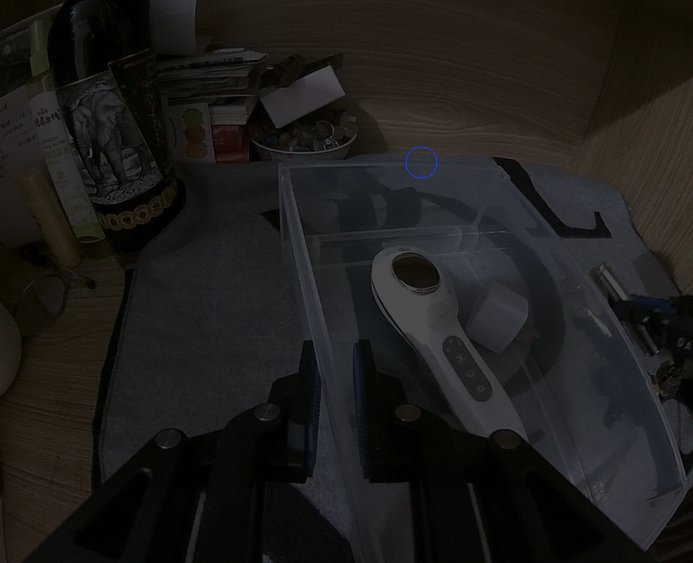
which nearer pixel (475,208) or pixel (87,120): pixel (87,120)
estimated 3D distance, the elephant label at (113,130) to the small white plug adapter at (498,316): 25.1 cm
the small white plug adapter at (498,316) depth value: 17.7 cm
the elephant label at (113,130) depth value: 13.2 cm
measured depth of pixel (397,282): 17.7 cm
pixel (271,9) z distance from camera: 23.3 cm
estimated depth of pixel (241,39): 25.1 cm
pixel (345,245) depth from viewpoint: 23.2 cm
